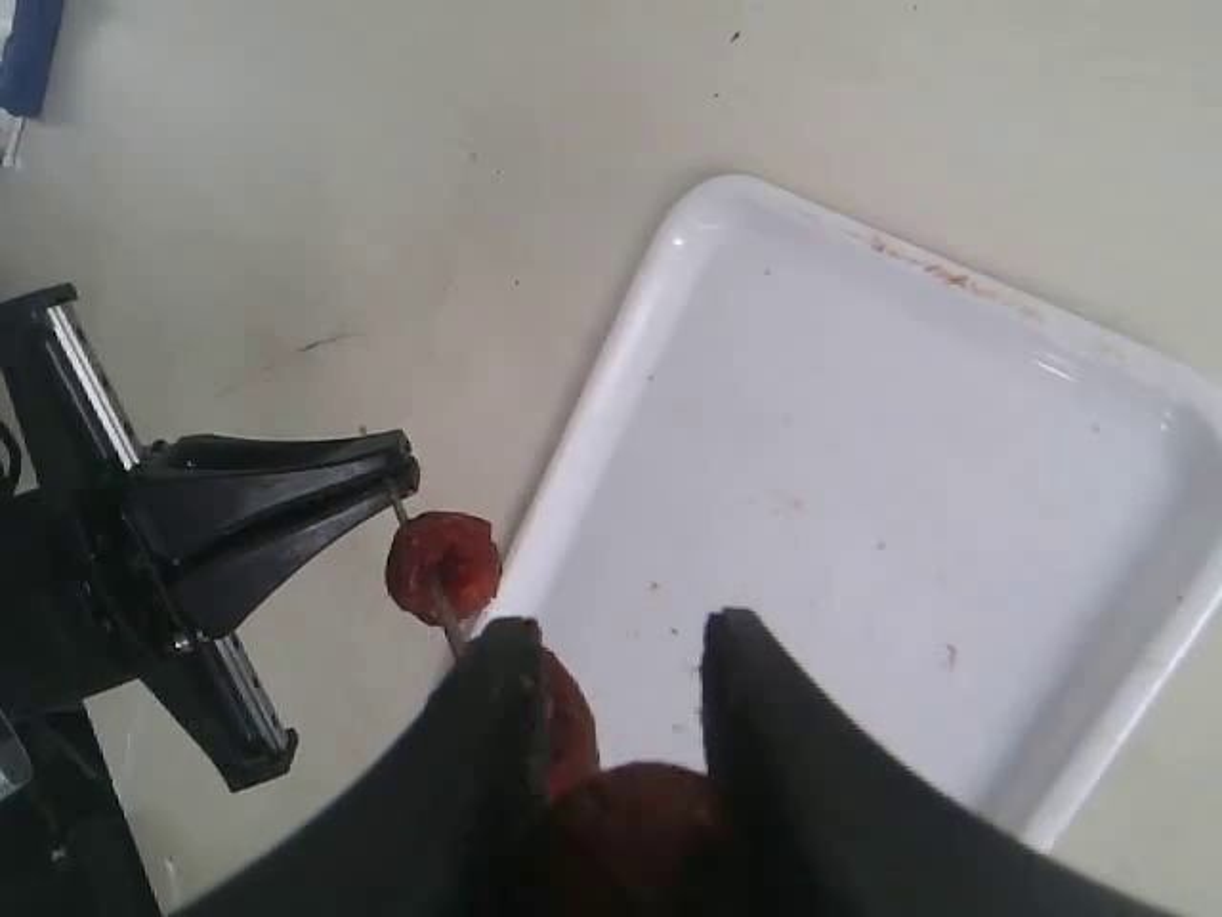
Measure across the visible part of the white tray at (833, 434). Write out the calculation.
Physical size ≈ 19.4 cm
Edges: (573, 419), (1159, 684)
Size in pixels = √((1159 − 573)² + (684 − 419)²) = 643 px
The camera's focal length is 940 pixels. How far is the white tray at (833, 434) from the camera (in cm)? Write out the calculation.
Distance = focal length × physical size / size in pixels = 940 × 19.4 / 643 = 28.4 cm
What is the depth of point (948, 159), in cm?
25.8
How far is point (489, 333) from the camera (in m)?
0.395
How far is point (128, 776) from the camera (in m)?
0.604
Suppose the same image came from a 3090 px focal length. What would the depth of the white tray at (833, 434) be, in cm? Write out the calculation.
Distance = focal length × physical size / size in pixels = 3090 × 19.4 / 643 = 93.2 cm
